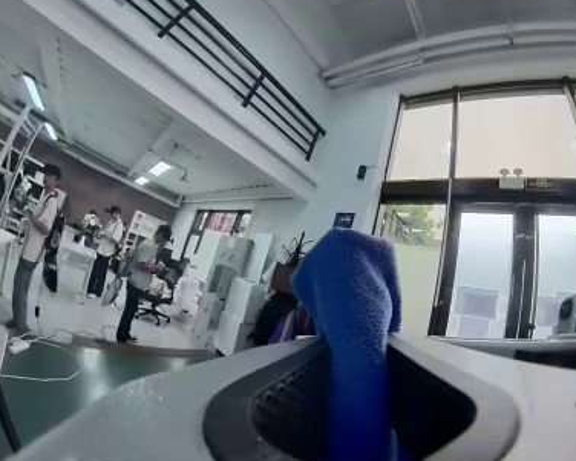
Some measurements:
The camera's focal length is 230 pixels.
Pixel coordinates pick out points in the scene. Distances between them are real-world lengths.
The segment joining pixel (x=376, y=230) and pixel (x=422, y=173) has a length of 0.99m.
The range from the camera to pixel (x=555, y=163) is 1.37m.
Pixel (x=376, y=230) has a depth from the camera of 2.77m.
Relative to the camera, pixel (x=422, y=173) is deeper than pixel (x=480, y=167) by 0.55m.
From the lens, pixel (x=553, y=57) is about 1.21m away.
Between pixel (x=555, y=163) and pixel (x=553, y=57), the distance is 1.68m.
